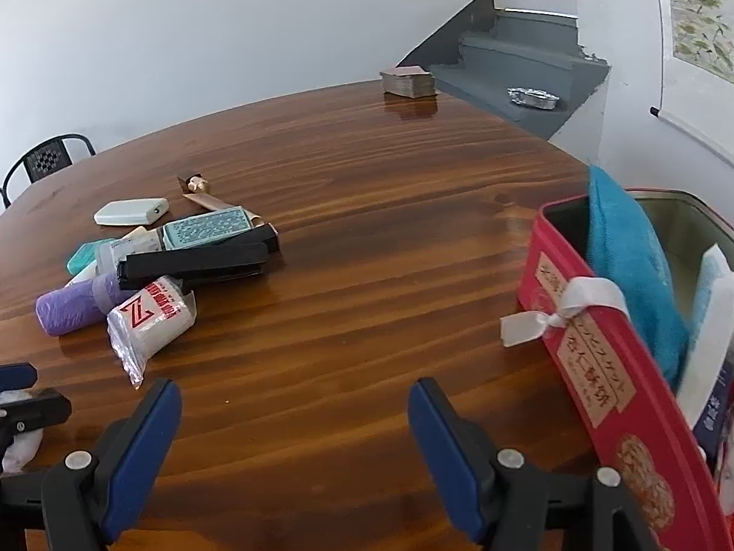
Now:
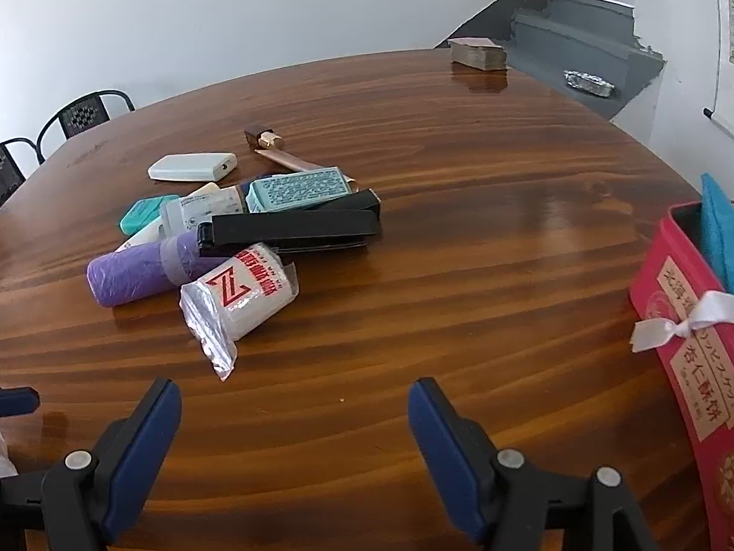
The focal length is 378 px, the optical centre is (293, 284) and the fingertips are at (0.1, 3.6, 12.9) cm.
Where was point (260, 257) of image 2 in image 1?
[162, 287]
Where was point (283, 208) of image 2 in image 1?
[190, 246]
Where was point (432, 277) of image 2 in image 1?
[320, 296]
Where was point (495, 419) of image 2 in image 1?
[361, 414]
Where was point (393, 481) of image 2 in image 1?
[264, 467]
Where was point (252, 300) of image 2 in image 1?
[156, 323]
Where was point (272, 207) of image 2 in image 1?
[181, 245]
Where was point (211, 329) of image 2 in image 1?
[127, 349]
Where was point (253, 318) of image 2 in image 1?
[159, 338]
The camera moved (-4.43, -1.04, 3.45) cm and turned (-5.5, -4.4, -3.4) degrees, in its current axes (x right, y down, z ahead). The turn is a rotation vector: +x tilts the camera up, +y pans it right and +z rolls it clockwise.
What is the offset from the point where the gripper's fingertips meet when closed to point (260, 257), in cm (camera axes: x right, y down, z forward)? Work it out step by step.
In image 1: (162, 287)
Lens distortion: too large to triangulate
Estimated depth ≈ 18.9 cm
Right of the camera = (x - centre x) × depth / focal length = (260 - 293) × 18.9 / 378 = -1.6 cm
Down from the camera = (y - centre y) × depth / focal length = (257 - 284) × 18.9 / 378 = -1.3 cm
Offset = (right, down, depth) - fingertips = (-1.6, -1.3, 18.9) - (0.1, 3.6, 12.9) = (-1.7, -4.9, 6.0) cm
Is that point where the fingertips would close? no
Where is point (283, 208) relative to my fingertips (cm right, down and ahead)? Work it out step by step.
In image 1: (190, 246)
Lens distortion: small
With the camera's turn undone = (190, 246) rotated by (5.5, 4.4, 3.4) degrees = (223, 205)
Disparity in x = 223 - 283 = -60 px
Pixels from centre = 223 - 293 = -70 px
Depth = (focal length × move right - pixels from centre × move ahead) / disparity = (378 × (-4.43) - (-70) × 3.45) / (-60) = (-1674.54 - (-241.5)) / (-60) = -1433.04 / (-60) = 23.9 cm
Right of the camera = (x - centre x) × depth / focal length = (283 - 293) × 23.9 / 378 = -0.6 cm
Down from the camera = (y - centre y) × depth / focal length = (208 - 284) × 23.9 / 378 = -4.8 cm
Offset = (right, down, depth) - fingertips = (-0.6, -4.8, 23.9) - (0.1, 3.6, 12.9) = (-0.7, -8.4, 11.0) cm
Is that point where the fingertips would close? no
